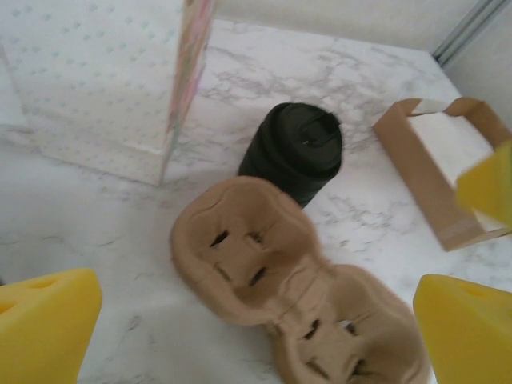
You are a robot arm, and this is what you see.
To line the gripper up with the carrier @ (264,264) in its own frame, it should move 0.5 cm right and 12.1 cm down.
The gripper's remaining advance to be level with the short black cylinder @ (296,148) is 19.0 cm.
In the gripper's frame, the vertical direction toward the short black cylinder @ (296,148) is down.
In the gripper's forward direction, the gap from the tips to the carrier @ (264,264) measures 14.1 cm.
